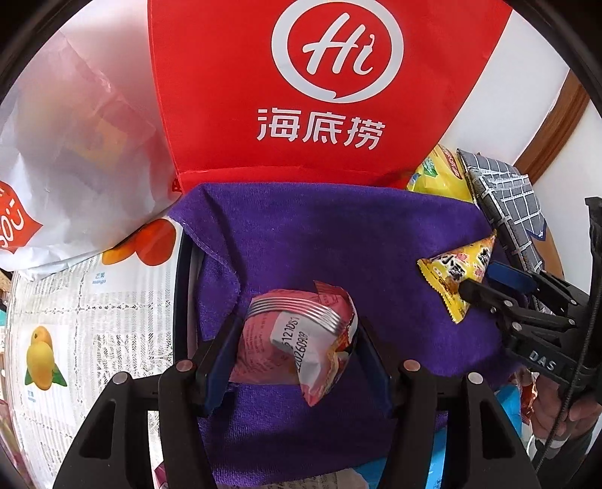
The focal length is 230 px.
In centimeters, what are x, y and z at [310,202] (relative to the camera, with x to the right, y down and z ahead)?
(1.2, -5.1, 19.6)

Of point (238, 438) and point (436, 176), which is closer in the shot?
point (238, 438)

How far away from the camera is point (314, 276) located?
0.18m

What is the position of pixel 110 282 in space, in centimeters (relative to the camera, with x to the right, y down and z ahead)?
(-16.1, 1.8, 15.2)

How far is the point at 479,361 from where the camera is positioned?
160 millimetres

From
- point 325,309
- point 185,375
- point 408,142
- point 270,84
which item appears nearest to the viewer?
point 185,375

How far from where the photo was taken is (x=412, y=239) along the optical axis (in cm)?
21.4

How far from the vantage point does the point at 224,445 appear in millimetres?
107

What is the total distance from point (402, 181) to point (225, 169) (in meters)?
0.17

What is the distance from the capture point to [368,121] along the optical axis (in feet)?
0.47

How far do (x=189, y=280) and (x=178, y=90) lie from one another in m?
0.13

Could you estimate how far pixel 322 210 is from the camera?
0.662 feet

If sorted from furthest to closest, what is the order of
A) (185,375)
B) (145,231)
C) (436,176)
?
1. (436,176)
2. (145,231)
3. (185,375)

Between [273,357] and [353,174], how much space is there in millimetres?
164

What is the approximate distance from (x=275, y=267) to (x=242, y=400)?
103 millimetres

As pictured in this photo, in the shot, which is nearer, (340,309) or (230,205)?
(340,309)

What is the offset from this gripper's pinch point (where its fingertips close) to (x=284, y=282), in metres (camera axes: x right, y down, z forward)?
(-0.009, -0.019, 0.046)

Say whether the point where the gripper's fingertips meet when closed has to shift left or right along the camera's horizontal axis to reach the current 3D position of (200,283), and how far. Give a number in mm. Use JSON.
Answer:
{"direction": "left", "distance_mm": 67}

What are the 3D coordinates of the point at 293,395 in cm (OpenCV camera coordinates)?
(-0.2, 8.9, 13.6)

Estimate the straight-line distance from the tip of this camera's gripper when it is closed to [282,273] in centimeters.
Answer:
5.6

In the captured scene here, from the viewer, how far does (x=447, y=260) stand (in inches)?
7.17

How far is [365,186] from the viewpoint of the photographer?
0.656 feet

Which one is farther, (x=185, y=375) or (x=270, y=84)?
(x=270, y=84)

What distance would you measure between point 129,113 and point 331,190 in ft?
0.62

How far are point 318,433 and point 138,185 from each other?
0.761 feet

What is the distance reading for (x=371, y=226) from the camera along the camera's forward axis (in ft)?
0.70

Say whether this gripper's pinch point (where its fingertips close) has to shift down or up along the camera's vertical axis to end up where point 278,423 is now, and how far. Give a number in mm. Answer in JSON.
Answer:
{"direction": "down", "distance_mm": 71}
